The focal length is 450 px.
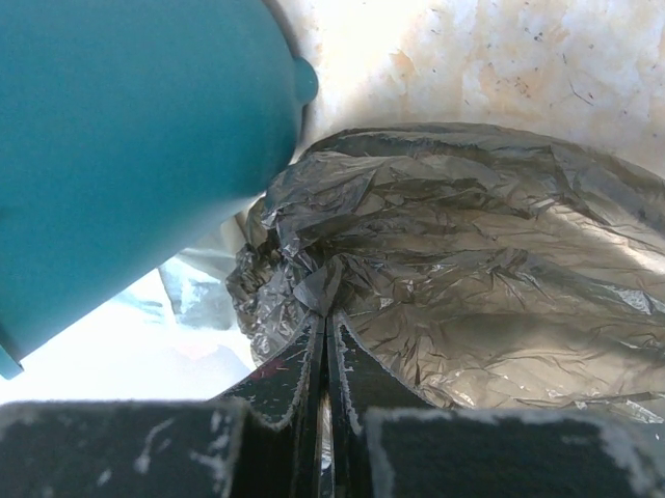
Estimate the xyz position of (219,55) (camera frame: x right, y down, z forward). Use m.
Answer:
(-0.072, -0.124, 0.289)

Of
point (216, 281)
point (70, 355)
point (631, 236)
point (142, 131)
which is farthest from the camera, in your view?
point (70, 355)

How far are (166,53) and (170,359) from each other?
0.713m

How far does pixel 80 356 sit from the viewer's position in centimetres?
80.5

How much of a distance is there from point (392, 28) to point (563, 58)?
0.359 feet

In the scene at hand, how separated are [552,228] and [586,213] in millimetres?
17

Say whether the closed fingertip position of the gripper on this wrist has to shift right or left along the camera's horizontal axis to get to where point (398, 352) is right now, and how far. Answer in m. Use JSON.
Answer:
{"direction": "right", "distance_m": 0.032}

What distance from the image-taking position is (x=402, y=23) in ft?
0.927

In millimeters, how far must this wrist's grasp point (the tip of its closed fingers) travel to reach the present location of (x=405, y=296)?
75

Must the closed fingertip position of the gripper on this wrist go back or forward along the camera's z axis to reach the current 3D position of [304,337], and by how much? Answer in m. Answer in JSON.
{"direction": "back", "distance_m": 0.038}

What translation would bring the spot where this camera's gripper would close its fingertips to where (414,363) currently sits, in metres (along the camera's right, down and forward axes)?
(0.040, 0.032, 0.061)

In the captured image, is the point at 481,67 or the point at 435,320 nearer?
the point at 435,320

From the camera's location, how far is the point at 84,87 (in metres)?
0.232

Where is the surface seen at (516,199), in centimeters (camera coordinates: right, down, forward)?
(9.1, -2.4, 22.0)

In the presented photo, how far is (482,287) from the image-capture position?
0.723 feet

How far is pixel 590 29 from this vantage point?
217mm

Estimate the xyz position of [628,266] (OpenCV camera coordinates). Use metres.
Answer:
(0.143, 0.008, 0.214)

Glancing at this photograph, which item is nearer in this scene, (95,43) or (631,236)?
(631,236)

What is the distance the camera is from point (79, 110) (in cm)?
23.0

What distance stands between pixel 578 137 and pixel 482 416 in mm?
258

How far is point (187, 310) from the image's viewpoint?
1.652ft

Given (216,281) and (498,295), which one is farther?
(216,281)

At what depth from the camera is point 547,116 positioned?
0.251 m

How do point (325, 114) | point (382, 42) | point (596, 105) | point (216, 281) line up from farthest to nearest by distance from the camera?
point (216, 281) → point (325, 114) → point (382, 42) → point (596, 105)

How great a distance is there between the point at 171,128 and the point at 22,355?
15.5 centimetres

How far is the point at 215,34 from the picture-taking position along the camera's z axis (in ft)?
0.946

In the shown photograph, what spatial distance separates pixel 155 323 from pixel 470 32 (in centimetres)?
42.4
